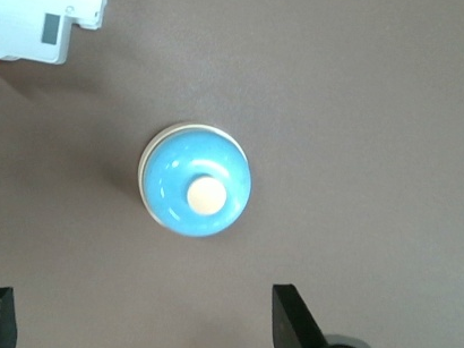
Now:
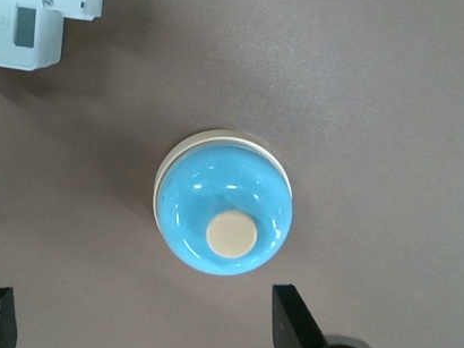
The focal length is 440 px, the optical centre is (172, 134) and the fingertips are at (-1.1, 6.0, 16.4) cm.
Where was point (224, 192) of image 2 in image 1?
[200, 164]
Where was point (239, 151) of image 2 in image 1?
[210, 134]
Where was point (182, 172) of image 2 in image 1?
[166, 151]
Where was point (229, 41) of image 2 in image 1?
[200, 52]
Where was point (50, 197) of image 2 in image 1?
[49, 179]
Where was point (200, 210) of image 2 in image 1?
[181, 179]
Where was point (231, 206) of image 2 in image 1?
[206, 174]
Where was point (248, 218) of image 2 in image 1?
[219, 183]
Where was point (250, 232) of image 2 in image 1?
[221, 195]
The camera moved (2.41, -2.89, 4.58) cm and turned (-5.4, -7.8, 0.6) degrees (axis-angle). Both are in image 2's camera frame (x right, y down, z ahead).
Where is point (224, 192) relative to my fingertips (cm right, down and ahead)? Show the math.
Same point in image 1: (200, 164)
Lens distortion: small
Without the rotation = (200, 164) rotated by (5.4, 7.8, -0.6) degrees = (261, 122)
Parallax in y = 122 − 192 = -70 px
Pixels from centre = 122 − 134 = -12 px
Depth = (focal length × move down − pixels from centre × move ahead) ÷ parallax = (440 × (-2.89) − (-12) × 4.58) ÷ (-70) = (-1271.6 − (-54.96)) ÷ (-70) = -1216.64 ÷ (-70) = 17.4 cm
Right of the camera = (x − centre x) × depth ÷ focal length = (224 − 172) × 17.4 ÷ 440 = 2.1 cm
Down from the camera = (y − centre y) × depth ÷ focal length = (192 − 134) × 17.4 ÷ 440 = 2.3 cm
Offset = (right, down, depth) − fingertips = (2.1, 2.3, 17.4) − (-1.1, 6.0, 16.4) = (3.2, -3.7, 1.0) cm
Between the fingers? no
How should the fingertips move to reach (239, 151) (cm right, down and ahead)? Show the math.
Same point in image 1: (210, 134)
Lens distortion: small
Without the rotation = (210, 134) rotated by (5.4, 7.8, -0.6) degrees = (272, 91)
Parallax in y = 91 − 151 = -60 px
Pixels from centre = 91 − 134 = -43 px
Depth = (focal length × move down − pixels from centre × move ahead) ÷ parallax = (440 × (-2.89) − (-43) × 4.58) ÷ (-60) = (-1271.6 − (-196.94)) ÷ (-60) = -1074.66 ÷ (-60) = 17.9 cm
Right of the camera = (x − centre x) × depth ÷ focal length = (239 − 172) × 17.9 ÷ 440 = 2.7 cm
Down from the camera = (y − centre y) × depth ÷ focal length = (151 − 134) × 17.9 ÷ 440 = 0.7 cm
Offset = (right, down, depth) − fingertips = (2.7, 0.7, 17.9) − (-1.1, 6.0, 16.4) = (3.8, -5.3, 1.5) cm
Between the fingers? no
